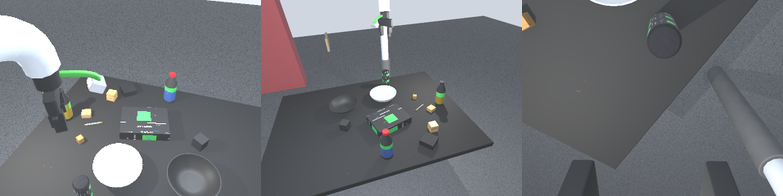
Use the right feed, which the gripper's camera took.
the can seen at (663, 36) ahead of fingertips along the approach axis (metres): 0.26
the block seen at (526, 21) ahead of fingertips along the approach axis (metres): 0.37
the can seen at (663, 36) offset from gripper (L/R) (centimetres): right: 2
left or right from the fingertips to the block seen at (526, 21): left
